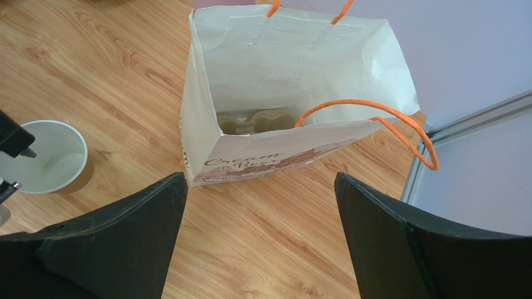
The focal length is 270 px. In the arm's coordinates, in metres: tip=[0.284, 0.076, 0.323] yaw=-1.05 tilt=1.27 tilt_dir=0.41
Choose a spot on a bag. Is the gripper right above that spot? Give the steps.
Bag: pixel (276, 59)
Spot straight below the gripper: (197, 226)
Gap right in the image ≈ 0.056 m
Gap up in the image ≈ 0.182 m
Image right, in the arm's axes = (cos(yaw), sin(yaw)) = (cos(-1.05), sin(-1.05)) = (0.498, -0.867)
Image up, in the arm's axes = (-sin(yaw), cos(yaw)) = (0.867, 0.498)
Move = gap right × image right + gap up × image up = 0.056 × (0.498, -0.867) + 0.182 × (0.867, 0.498) = (0.186, 0.042) m
New position = tip + move = (0.284, 0.076) + (0.186, 0.042) = (0.470, 0.118) m
Length of the move = √(0.186² + 0.042²) = 0.191 m
Lined up (within 0.02 m)? 0.191 ≥ 0.02, so no
